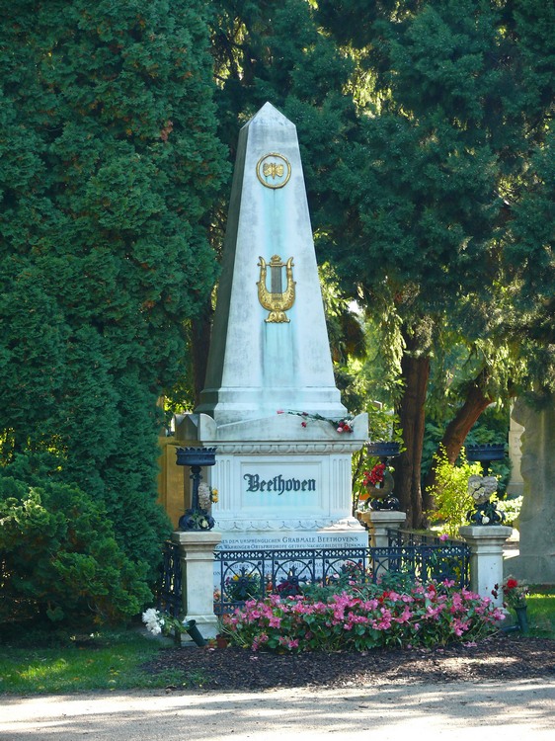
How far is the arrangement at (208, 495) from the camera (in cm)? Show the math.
Opposite edges: (206, 482), (206, 510)
True size ≈ 20.5 cm
Size in pixels = 510 − 482 = 28 px
Focal length ≈ 2440 px
Depth = focal length × true size ÷ size in pixels = 2440 × 20.5 ÷ 28 = 1786.4 cm
